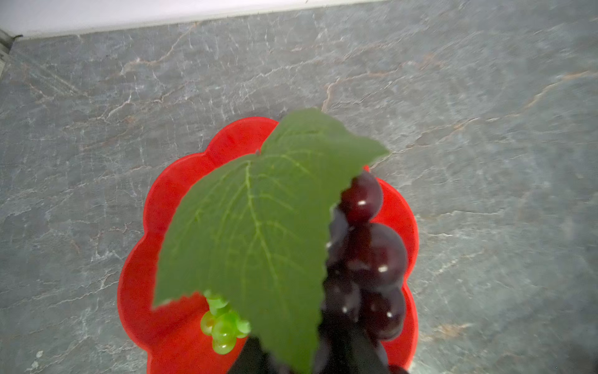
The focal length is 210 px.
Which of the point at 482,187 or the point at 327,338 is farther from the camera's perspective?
the point at 482,187

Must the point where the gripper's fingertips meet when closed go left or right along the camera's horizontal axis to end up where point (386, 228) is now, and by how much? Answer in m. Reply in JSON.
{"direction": "right", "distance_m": 0.032}

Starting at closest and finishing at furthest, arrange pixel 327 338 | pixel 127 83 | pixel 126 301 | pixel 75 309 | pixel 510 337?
pixel 327 338, pixel 126 301, pixel 510 337, pixel 75 309, pixel 127 83

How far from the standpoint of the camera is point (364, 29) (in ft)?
0.997

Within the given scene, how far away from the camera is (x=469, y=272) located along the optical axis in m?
0.214

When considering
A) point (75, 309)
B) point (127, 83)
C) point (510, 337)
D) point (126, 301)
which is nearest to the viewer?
point (126, 301)

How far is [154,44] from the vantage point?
1.036ft

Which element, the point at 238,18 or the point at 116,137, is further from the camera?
the point at 238,18

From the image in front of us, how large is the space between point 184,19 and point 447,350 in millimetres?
518

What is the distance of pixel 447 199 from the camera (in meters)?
0.235

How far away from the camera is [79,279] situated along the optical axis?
23.2 cm

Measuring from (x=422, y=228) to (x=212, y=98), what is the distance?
300 millimetres

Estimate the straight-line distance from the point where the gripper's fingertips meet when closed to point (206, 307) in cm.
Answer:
15.3

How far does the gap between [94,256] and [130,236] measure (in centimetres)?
4.3

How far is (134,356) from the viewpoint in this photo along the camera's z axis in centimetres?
21.0

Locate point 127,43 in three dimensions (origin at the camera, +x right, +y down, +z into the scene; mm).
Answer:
(-265, -201, 319)

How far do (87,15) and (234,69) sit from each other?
0.846ft

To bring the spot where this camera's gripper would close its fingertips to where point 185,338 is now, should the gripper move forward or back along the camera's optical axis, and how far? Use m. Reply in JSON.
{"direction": "forward", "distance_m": 0.089}

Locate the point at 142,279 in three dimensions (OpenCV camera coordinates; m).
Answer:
(-0.140, 0.079, 0.185)

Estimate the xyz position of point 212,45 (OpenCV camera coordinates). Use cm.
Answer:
(-13.1, -19.1, 30.9)

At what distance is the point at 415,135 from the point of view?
25.7 centimetres

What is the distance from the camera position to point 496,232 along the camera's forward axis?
0.732 feet

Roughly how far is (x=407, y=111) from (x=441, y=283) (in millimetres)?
188

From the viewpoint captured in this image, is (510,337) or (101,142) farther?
(101,142)

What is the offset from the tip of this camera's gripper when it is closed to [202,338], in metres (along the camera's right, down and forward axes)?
(-0.087, 0.077, 0.092)

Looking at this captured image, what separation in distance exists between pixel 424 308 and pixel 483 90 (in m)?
0.260

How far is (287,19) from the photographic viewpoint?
316 mm
